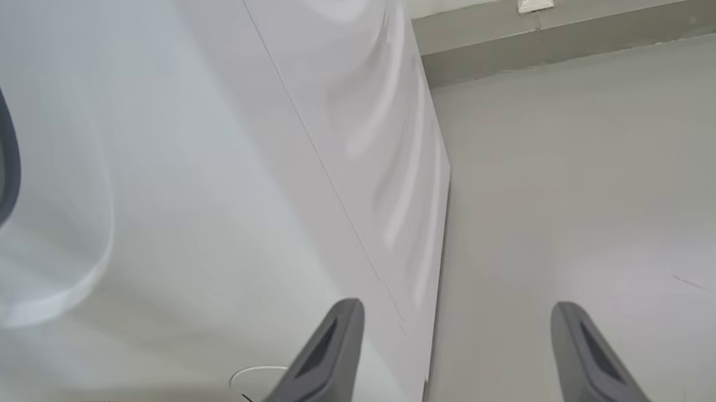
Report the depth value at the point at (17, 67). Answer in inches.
11.1 inches
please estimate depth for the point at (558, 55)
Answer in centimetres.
90.0 centimetres
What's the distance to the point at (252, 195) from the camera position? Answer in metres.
0.282 metres
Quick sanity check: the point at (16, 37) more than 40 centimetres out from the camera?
Nope
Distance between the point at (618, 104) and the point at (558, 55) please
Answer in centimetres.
21.1 centimetres
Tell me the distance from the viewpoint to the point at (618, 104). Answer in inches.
28.8 inches
